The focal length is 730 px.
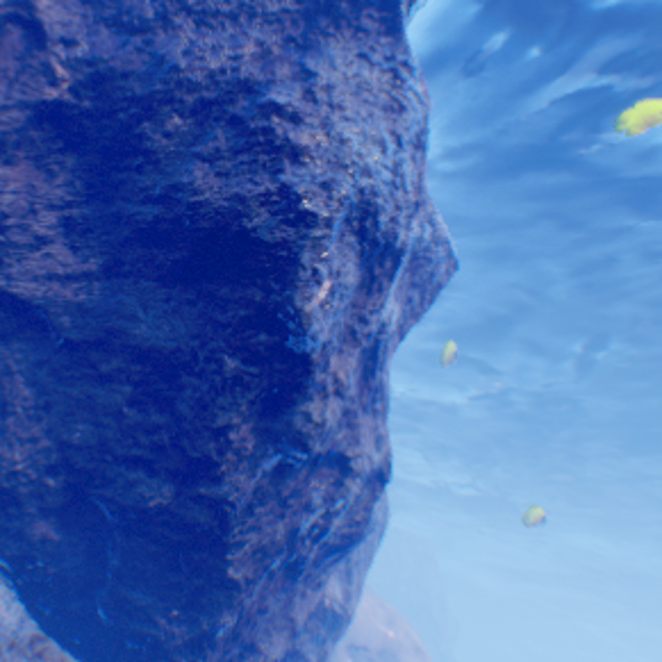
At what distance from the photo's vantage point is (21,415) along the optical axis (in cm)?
608

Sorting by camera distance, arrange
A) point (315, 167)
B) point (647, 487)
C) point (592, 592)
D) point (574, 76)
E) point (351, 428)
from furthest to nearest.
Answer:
point (592, 592)
point (647, 487)
point (574, 76)
point (351, 428)
point (315, 167)

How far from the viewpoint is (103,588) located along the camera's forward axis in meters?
6.81

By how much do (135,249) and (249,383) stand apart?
1420 millimetres

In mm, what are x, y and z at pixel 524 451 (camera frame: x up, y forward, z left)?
(-3997, 28242, -6514)

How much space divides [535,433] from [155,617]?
21192 mm

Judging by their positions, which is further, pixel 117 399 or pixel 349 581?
pixel 349 581

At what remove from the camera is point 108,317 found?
5.89m

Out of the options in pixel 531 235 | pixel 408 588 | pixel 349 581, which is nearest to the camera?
pixel 349 581

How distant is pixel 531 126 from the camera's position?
1266 cm

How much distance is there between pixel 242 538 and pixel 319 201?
2.91 metres

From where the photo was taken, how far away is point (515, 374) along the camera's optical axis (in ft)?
72.9

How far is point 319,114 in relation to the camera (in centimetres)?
561

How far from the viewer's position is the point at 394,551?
44713 mm

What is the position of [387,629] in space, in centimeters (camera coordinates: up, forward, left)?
(-631, 1736, -102)

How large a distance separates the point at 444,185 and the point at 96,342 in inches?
394

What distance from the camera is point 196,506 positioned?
20.1 ft

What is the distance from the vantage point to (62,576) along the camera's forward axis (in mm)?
6658

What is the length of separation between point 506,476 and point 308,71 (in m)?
27.7

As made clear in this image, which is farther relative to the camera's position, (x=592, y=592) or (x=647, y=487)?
(x=592, y=592)

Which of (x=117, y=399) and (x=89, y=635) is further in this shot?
(x=89, y=635)

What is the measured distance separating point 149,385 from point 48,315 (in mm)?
1036

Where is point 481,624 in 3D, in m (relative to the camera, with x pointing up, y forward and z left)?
(-27.05, 77.43, -13.22)
